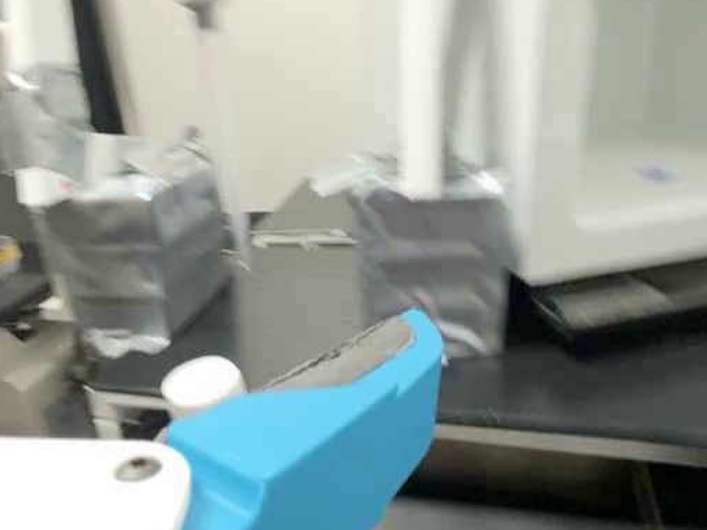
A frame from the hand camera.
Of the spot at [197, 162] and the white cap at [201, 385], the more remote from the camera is the spot at [197, 162].
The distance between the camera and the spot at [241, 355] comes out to 0.44 m.
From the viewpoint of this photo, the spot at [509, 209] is 0.39 m away.
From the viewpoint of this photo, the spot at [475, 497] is 0.38 m away.
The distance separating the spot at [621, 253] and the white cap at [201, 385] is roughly 0.28 m.
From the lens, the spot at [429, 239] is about 0.38 m away.
